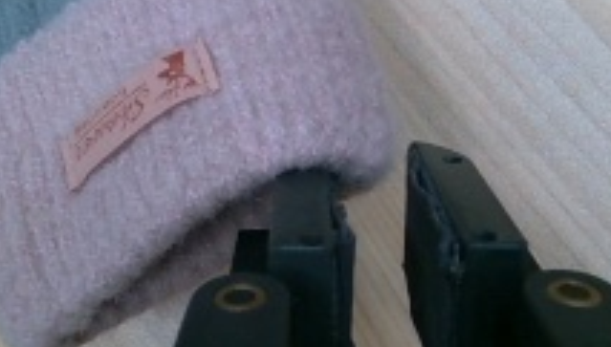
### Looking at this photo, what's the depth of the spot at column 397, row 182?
The depth is 14.1cm.

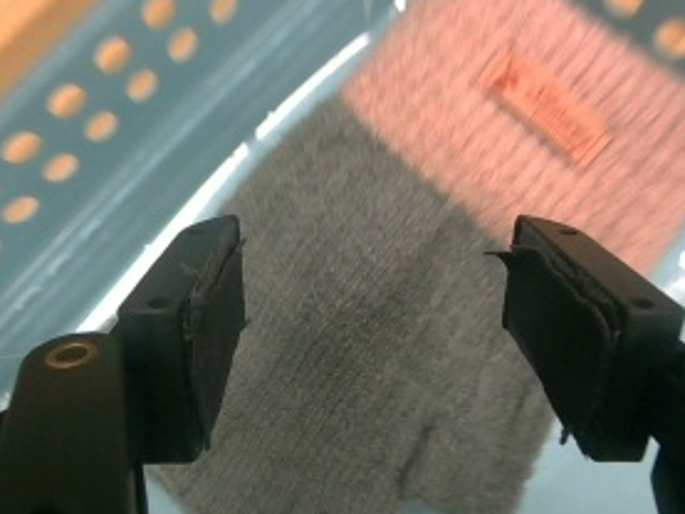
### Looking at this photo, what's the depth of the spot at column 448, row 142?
The depth is 14.9cm.

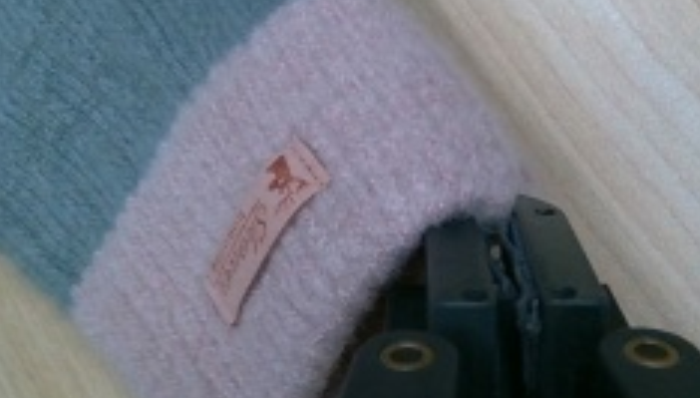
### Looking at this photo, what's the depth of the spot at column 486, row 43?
The depth is 14.6cm.

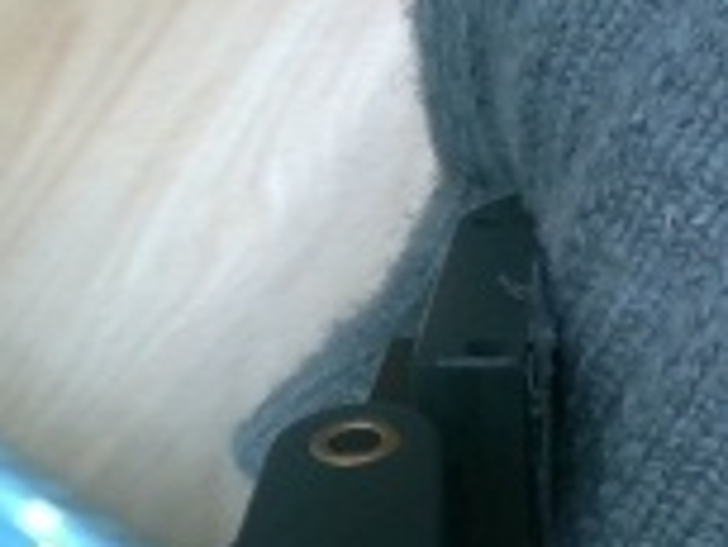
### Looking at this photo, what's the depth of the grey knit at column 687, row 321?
The depth is 8.4cm.

